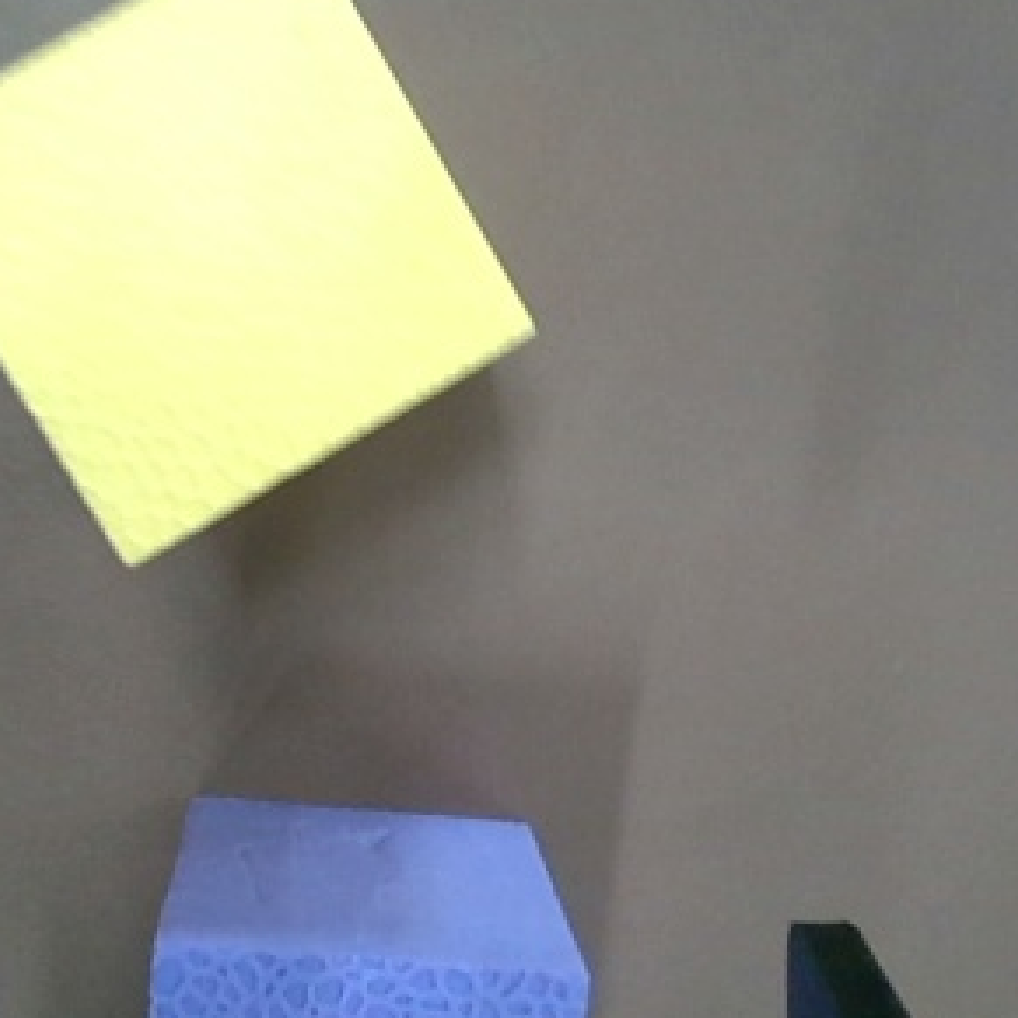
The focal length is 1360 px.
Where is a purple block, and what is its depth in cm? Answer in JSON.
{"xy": [372, 974], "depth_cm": 17.9}
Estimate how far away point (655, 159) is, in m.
0.24
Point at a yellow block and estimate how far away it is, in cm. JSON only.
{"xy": [201, 225], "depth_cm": 17.5}
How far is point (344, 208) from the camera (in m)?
0.18
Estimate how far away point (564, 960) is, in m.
0.18
